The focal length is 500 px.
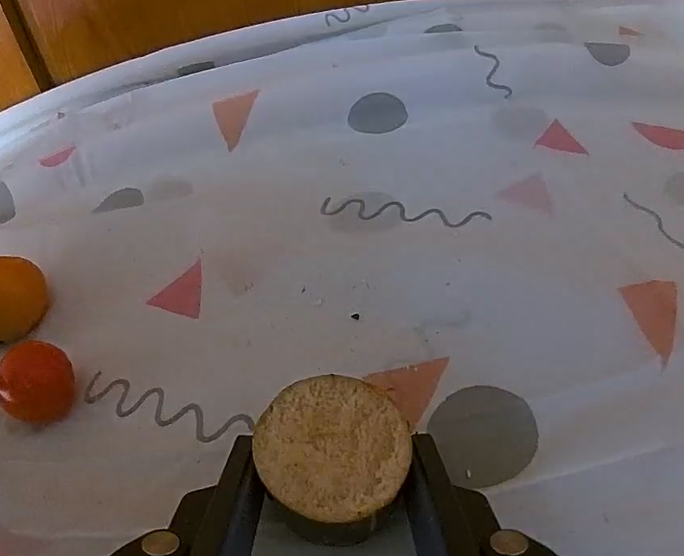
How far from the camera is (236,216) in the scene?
0.207 meters

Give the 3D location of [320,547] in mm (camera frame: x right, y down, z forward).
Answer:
(-5, 63, 105)

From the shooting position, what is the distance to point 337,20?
0.331 meters

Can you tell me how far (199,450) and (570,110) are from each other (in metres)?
0.228

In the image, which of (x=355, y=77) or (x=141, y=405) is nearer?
(x=141, y=405)

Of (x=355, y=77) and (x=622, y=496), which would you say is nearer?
(x=622, y=496)

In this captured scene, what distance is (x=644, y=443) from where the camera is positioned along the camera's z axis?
0.347ft

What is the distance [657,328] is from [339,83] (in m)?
0.182

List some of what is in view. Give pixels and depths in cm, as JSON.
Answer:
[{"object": "counter", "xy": [584, 255], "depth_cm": 15.8}]

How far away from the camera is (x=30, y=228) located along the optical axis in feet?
0.770

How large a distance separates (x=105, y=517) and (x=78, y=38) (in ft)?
1.246

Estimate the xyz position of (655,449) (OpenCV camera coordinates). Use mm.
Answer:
(82, 43, 104)

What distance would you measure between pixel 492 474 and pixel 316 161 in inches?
6.34

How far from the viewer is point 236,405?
14.0 centimetres

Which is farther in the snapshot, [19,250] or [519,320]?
[19,250]

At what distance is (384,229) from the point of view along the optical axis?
185mm

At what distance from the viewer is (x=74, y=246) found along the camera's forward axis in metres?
0.215

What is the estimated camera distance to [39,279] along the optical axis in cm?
17.7
